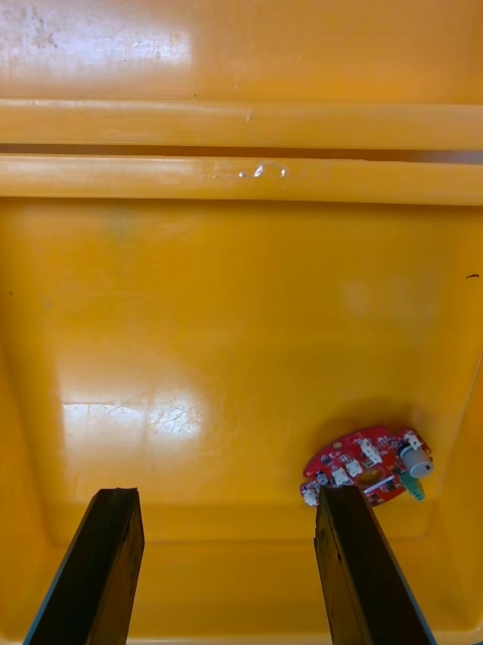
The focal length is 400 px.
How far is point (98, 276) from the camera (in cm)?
22.4
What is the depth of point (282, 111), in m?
0.138
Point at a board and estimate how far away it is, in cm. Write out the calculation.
Pixel: (368, 466)
Edges: (304, 468), (432, 466)
Span in pixels = √((432 − 304)² + (468 − 466)²) = 128 px
Physical span ≈ 8.2 cm
Distance from the camera = focal length × physical span ÷ span in pixels = 400 × 8.2 ÷ 128 = 25.6 cm
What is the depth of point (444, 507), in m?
0.294
